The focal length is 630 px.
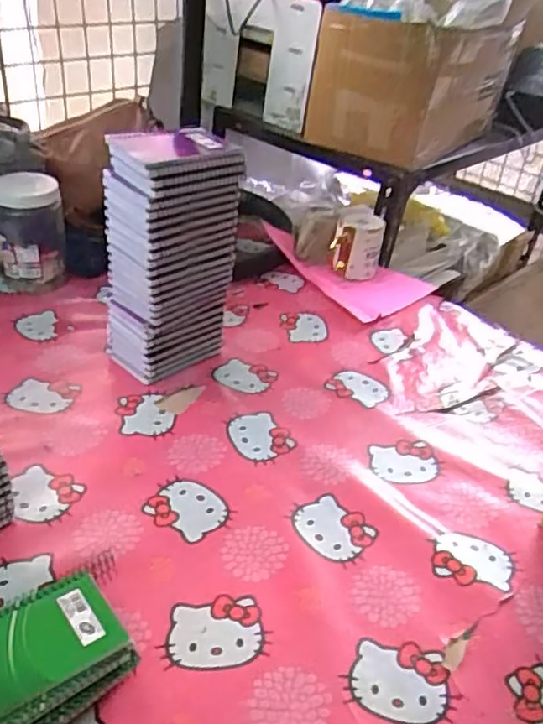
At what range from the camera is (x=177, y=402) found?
78.6 cm

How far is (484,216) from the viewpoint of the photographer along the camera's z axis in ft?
5.716

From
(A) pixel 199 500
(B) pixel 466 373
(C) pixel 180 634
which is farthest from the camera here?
(B) pixel 466 373

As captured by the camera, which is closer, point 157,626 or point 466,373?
point 157,626

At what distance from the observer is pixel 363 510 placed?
668 mm

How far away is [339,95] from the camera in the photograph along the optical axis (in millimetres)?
1092

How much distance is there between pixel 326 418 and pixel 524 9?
32.95 inches

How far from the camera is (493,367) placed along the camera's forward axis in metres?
0.915

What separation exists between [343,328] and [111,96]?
0.641 meters

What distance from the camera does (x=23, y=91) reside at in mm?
1096

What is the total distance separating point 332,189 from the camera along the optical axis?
1.670m

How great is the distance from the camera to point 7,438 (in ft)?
2.303

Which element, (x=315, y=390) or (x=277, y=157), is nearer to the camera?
(x=315, y=390)

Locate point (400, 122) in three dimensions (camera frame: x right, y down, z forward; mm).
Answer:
(210, -388, 1067)

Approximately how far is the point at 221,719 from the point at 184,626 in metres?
0.086

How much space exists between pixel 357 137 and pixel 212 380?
540 mm

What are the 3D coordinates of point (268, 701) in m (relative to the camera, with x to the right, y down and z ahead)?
(-0.002, 0.271, 0.488)

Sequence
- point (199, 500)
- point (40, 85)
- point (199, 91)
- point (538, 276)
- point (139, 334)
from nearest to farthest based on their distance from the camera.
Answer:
point (199, 500)
point (139, 334)
point (40, 85)
point (199, 91)
point (538, 276)

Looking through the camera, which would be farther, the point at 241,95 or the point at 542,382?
the point at 241,95

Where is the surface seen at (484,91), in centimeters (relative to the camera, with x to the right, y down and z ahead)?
(38.6, -48.8, 119.8)

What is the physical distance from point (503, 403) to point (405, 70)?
547 mm

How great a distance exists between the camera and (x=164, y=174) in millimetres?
669
